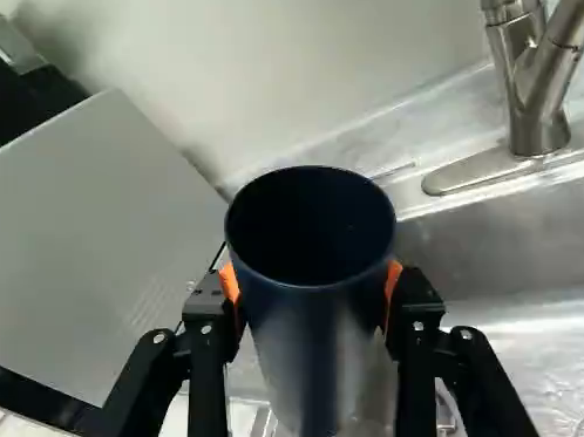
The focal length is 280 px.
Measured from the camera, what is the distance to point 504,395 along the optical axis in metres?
0.093

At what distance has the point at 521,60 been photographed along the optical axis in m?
0.229

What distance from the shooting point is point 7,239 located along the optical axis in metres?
0.297

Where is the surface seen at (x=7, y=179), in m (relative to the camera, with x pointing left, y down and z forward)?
(0.300, -0.041, 0.307)

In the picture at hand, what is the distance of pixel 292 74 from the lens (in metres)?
0.416

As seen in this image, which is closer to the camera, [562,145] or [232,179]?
[562,145]

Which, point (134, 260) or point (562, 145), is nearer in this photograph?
point (562, 145)

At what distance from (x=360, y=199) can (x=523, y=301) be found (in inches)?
14.86

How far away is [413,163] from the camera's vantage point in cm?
42.1

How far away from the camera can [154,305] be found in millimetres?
401

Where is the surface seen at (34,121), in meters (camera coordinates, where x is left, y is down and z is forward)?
(0.325, -0.123, 0.363)

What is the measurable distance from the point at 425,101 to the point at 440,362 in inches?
14.24

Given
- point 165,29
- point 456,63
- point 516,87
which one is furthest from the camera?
point 165,29

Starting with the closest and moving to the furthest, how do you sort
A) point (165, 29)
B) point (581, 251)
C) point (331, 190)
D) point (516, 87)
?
point (331, 190) < point (516, 87) < point (581, 251) < point (165, 29)

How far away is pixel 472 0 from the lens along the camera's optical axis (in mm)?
302

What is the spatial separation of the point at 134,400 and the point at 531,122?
37.1 centimetres

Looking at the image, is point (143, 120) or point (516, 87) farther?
point (143, 120)

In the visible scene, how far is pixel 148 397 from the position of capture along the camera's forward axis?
0.354 feet

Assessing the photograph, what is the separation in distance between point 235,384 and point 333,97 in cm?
40.5

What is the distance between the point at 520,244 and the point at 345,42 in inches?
13.52

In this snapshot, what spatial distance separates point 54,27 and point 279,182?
1.902 ft

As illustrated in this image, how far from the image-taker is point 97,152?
1.268ft

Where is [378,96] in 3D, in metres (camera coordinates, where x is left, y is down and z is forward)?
(-0.129, -0.183, 0.406)
